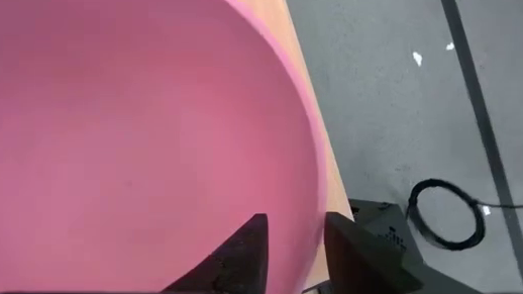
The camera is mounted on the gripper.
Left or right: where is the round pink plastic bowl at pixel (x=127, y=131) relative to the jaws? Left.
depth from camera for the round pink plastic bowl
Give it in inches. 6.2 inches.
